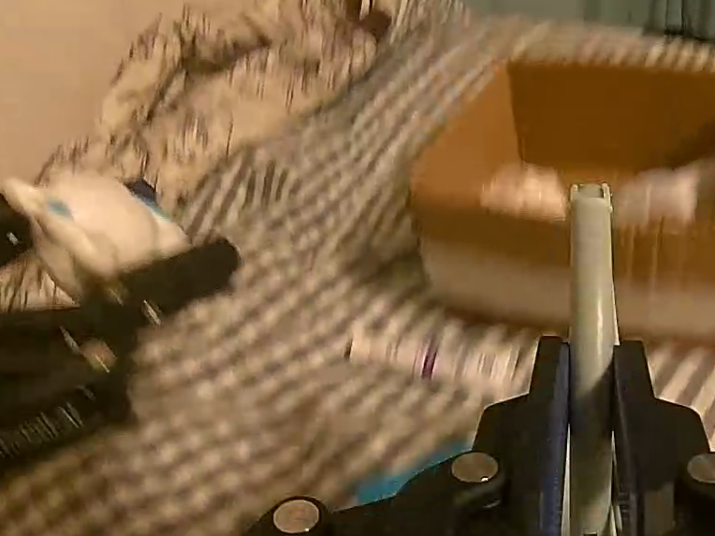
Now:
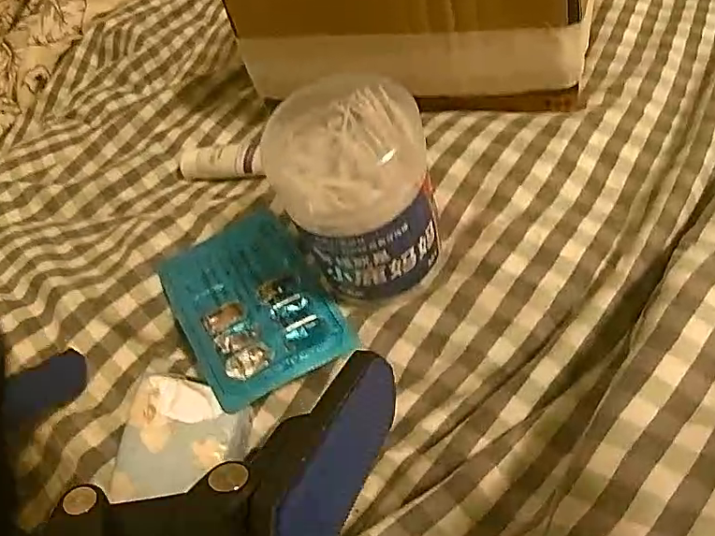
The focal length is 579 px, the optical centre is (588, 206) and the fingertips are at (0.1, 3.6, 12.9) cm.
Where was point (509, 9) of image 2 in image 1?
[711, 274]
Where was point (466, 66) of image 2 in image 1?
[663, 310]
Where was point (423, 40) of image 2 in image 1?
[623, 284]
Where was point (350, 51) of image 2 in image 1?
[546, 280]
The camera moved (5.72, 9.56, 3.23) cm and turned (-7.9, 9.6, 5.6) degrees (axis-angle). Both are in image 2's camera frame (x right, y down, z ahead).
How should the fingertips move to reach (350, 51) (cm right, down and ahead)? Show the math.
Match in image 1: (546, 280)
Lens distortion: too large to triangulate
Estimated depth ≈ 30.8 cm
Right of the camera ≈ -13.8 cm
Down from the camera ≈ -9.0 cm
From the fingertips = (right, down, depth) - fingertips = (-13.8, -9.0, 30.8) - (0.1, 3.6, 12.9) = (-13.9, -12.6, 17.9) cm
Between the fingers? no
